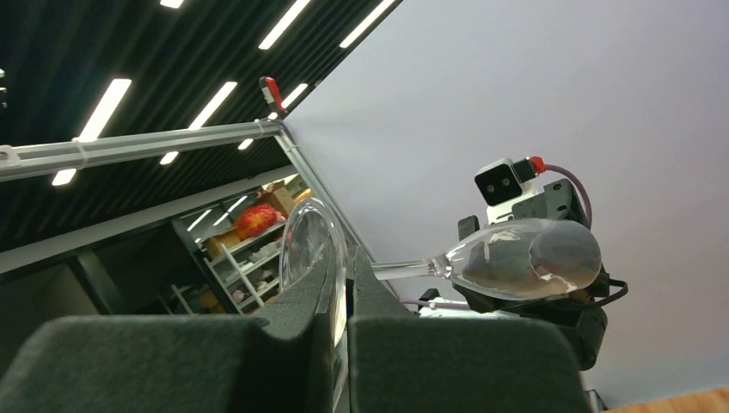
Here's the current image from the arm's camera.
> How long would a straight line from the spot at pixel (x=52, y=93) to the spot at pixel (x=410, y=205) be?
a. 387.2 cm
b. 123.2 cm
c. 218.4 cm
c. 218.4 cm
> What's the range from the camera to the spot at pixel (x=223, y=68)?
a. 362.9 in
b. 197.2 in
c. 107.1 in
c. 107.1 in
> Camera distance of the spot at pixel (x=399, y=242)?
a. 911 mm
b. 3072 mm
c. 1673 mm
a. 911 mm
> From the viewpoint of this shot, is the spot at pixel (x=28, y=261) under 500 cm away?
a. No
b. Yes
b. Yes
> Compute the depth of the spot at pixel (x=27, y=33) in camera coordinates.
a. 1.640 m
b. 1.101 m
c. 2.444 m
a. 1.640 m
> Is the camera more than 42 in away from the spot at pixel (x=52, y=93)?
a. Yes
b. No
a. Yes
